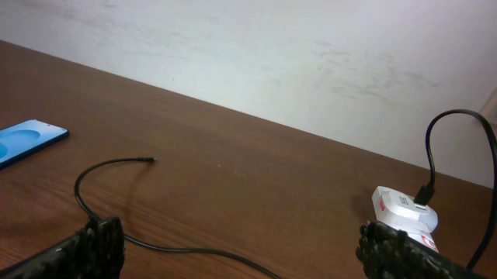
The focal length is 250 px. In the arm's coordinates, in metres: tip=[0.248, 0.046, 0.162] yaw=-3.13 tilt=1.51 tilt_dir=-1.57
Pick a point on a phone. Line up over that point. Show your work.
Phone: pixel (33, 135)
Spot straight below the gripper: below the image
Offset right in the image ≈ -0.301 m
Offset up in the image ≈ 0.266 m
Image right, in the arm's axes = (cos(yaw), sin(yaw)) = (cos(-3.13), sin(-3.13)) = (-1.000, -0.012)
Image up, in the arm's axes = (-sin(yaw), cos(yaw)) = (0.012, -1.000)
Move = offset right · image right + offset up · image up = -0.301 · (-1.000, -0.012) + 0.266 · (0.012, -1.000) = (0.304, -0.262) m
New position = tip + move = (0.248, 0.046) + (0.304, -0.262) = (0.552, -0.216) m
Length of the move = √(0.304² + (-0.262)²) = 0.401 m
Already lined up (within 0.02 m)? 0.401 ≥ 0.02, so no
